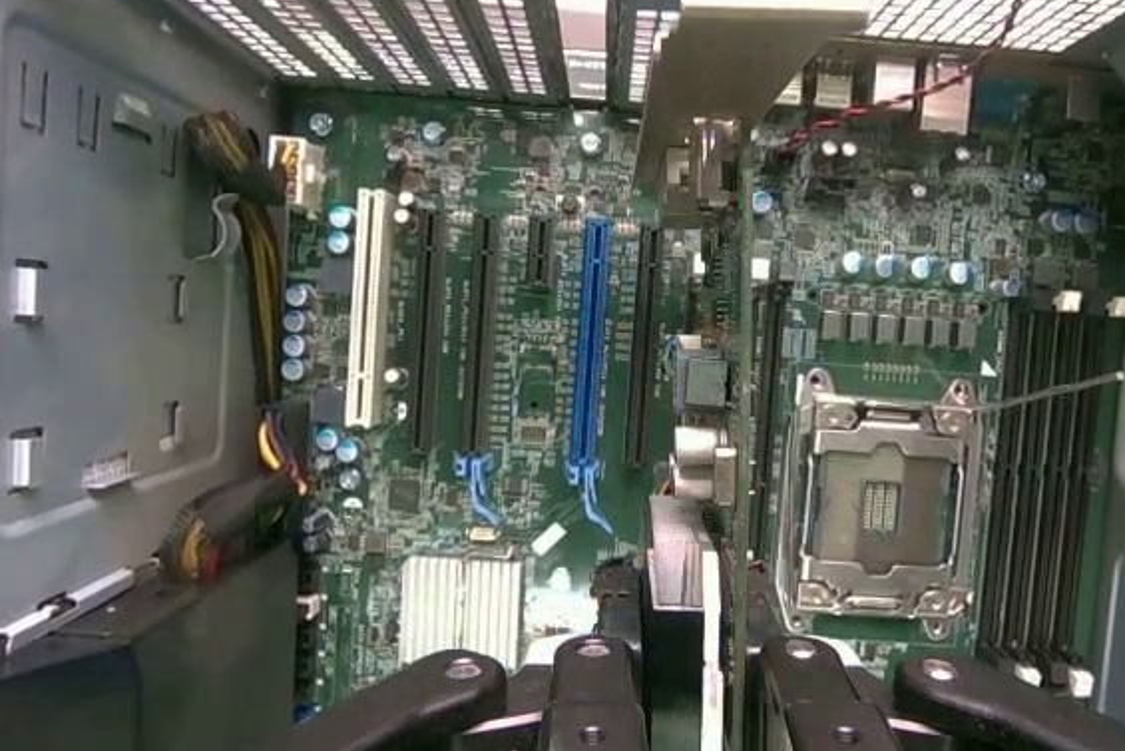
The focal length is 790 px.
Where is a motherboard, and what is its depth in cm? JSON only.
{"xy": [528, 357], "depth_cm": 29.5}
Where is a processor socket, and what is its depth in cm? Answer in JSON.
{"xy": [879, 497], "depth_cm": 29.9}
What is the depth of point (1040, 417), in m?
0.298
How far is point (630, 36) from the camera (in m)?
0.220
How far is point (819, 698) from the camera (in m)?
0.095
